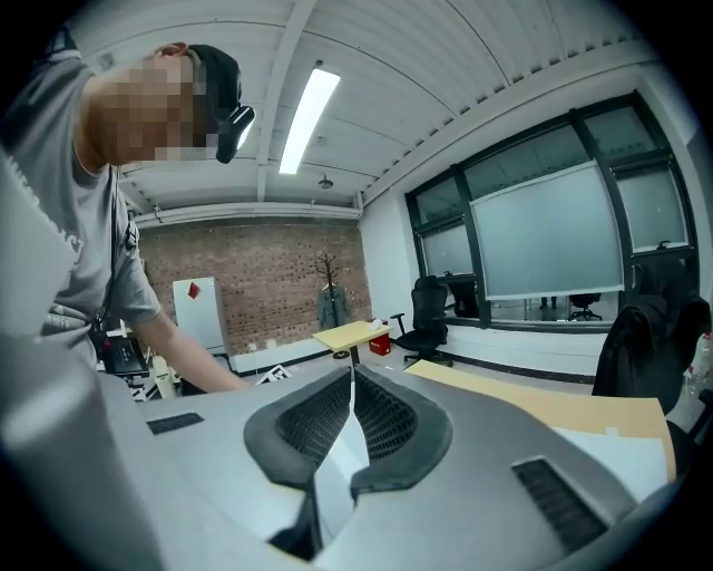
Q1. Does pixel 437,292 sit beyond the 10 ft mark from the camera?
A1. nope

Q2. Does pixel 301,303 sit beyond the 18 ft mark from the camera?
A2. nope

Q3. Does pixel 406,279 sit beyond the 5 ft mark from the camera?
A3. yep

Q4. Does pixel 476,267 sit beyond the 9 ft mark from the camera?
A4. nope

